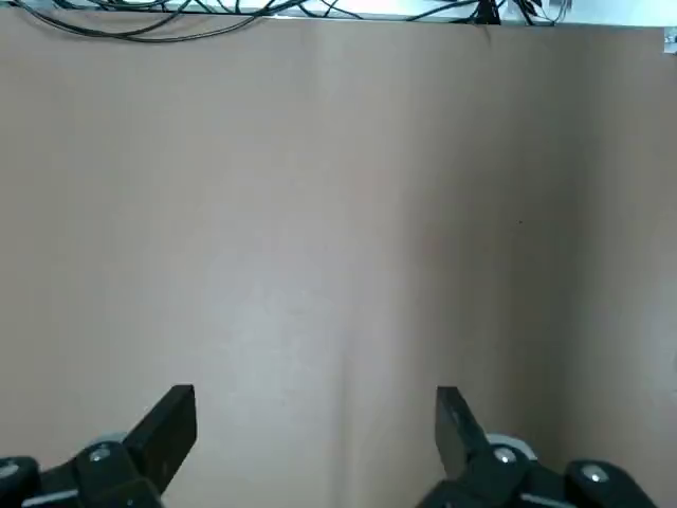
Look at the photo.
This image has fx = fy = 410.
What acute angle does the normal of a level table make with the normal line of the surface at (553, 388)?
0°
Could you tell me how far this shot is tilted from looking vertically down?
2°
